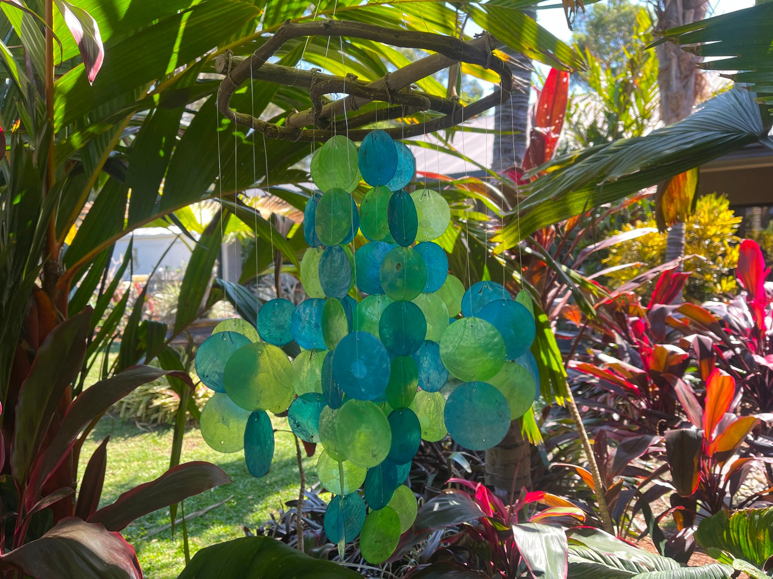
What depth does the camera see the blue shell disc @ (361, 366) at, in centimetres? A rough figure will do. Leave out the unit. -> 72
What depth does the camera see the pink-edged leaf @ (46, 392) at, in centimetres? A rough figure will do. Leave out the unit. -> 108
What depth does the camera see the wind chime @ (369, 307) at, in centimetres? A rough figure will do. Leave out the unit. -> 82
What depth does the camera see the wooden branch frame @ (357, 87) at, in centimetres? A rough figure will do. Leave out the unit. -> 84
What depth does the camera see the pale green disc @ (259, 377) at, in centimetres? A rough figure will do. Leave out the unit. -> 77
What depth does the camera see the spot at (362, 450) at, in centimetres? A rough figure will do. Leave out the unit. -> 73
